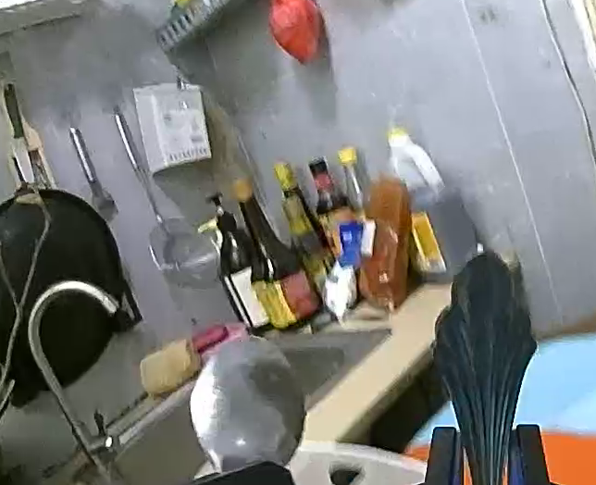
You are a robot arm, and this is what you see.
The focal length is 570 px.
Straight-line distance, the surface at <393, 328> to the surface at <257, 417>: 631 mm.
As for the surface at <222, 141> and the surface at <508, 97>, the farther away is the surface at <222, 141>.
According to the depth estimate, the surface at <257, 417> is 177 mm from the camera.
